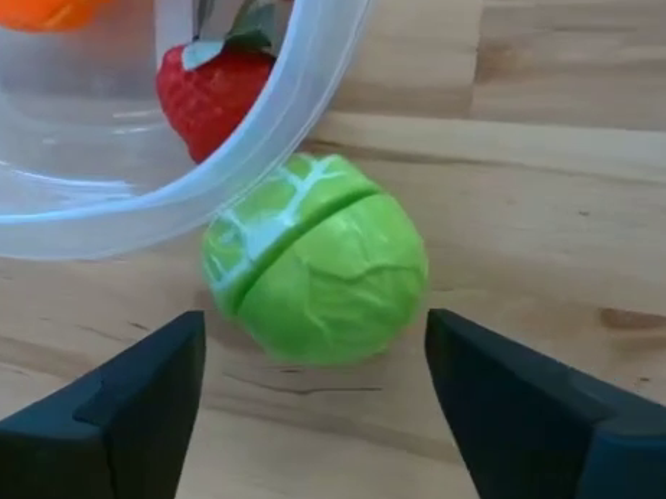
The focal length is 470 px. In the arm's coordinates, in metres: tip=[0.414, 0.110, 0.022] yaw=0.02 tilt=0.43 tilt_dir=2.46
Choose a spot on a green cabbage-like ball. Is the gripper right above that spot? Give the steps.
Green cabbage-like ball: pixel (320, 277)
Going straight down, the gripper lands at: (322, 331)
Gap right in the image ~ 0.000 m
Gap up in the image ~ 0.014 m
Image right, in the arm's axes = (cos(yaw), sin(yaw)) = (cos(0.02), sin(0.02)) = (1.000, 0.020)
Image up, in the arm's axes = (-sin(yaw), cos(yaw)) = (-0.020, 1.000)
Move = gap right * image right + gap up * image up = 0.000 * (1.000, 0.020) + 0.014 * (-0.020, 1.000) = (0.000, 0.014) m
Target = tip + move = (0.414, 0.110) + (0.000, 0.014) = (0.414, 0.124) m
Length of the move = sqrt(0.000**2 + 0.014**2) = 0.014 m
Lined up (within 0.02 m)? 0.014 < 0.02, so yes
